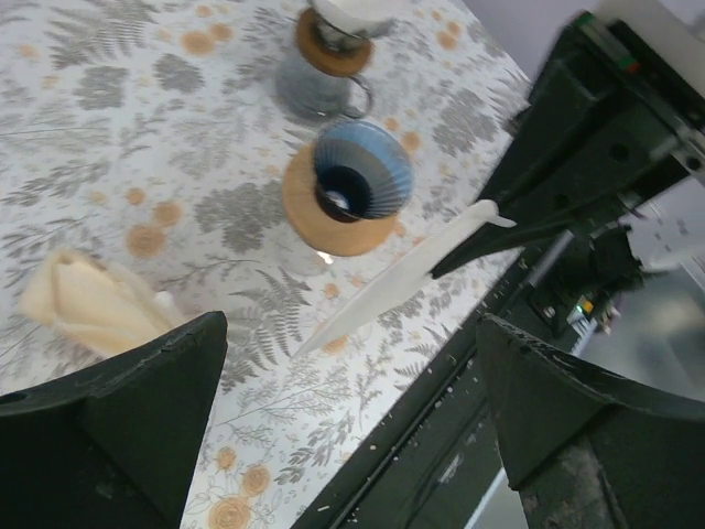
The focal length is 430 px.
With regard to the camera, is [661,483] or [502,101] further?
[502,101]

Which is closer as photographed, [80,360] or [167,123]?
[80,360]

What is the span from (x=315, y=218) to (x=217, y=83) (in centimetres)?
30.1

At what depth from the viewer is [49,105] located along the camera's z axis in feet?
1.57

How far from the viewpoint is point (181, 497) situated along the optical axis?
113 millimetres

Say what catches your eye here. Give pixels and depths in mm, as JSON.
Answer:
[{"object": "wooden collar", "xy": [328, 66], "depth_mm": 509}]

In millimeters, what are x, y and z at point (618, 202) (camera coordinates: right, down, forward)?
(118, -30, 190)

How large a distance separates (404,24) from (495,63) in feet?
0.61

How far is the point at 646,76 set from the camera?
0.15 m

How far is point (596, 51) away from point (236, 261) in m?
0.42

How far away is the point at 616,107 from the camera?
0.515ft

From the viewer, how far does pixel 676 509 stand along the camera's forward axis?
0.06 m

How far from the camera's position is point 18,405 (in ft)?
0.23

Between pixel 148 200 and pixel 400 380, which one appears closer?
pixel 148 200

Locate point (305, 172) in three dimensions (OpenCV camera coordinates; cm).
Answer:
(-4.6, -9.1, 40.7)

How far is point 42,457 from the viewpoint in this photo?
63mm

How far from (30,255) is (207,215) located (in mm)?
180

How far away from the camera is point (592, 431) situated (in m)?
0.08
